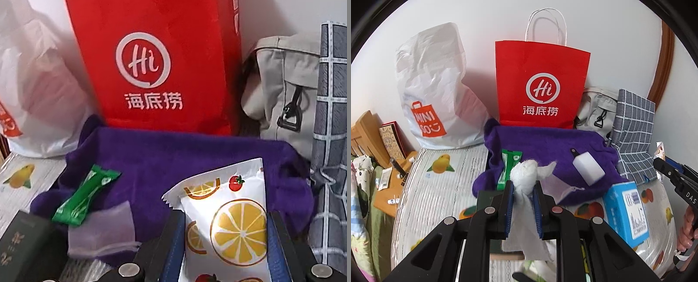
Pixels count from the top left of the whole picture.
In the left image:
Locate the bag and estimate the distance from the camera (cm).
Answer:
[158, 46], 35.1 cm

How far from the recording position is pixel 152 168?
1.385ft

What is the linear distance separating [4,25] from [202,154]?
1.218 ft

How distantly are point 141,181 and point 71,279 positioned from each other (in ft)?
0.582

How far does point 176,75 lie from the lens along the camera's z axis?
14.53 inches

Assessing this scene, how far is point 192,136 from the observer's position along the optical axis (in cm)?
41.3

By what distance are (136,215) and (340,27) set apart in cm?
33.6

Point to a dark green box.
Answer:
(20, 246)

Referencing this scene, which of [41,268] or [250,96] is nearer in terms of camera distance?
[41,268]

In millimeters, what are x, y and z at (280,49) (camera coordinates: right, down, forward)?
(131, -117, 314)

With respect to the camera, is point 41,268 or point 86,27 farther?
point 86,27

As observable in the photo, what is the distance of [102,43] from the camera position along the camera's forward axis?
37.8 cm

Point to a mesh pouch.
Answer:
(104, 233)

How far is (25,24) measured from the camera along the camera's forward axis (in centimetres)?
36.2

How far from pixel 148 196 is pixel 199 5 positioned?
0.852ft

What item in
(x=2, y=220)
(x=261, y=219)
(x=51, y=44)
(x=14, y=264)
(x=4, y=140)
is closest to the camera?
(x=261, y=219)

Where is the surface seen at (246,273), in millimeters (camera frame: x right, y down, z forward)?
(28, 54, 99)

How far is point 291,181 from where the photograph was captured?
29.3 centimetres

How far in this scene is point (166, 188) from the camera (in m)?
0.385

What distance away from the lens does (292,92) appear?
33.5 cm
